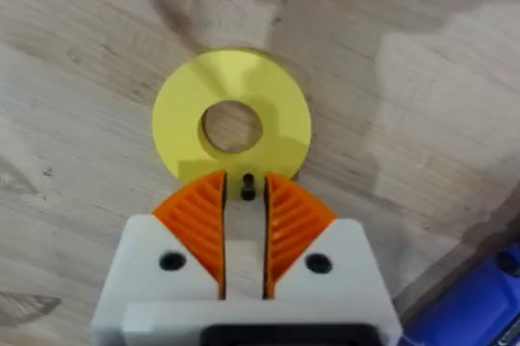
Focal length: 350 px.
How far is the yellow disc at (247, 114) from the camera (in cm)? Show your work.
Real span ≈ 8.9 cm
Edge pixels: (162, 160), (298, 87)
Apparent span = sqrt((298 - 162)^2 + (160 - 87)^2) = 154 px
Depth = focal length * real span / apparent span = 350 * 8.9 / 154 = 20.2 cm
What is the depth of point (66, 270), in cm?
27.4
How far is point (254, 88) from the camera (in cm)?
18.8
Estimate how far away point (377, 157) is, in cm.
21.6
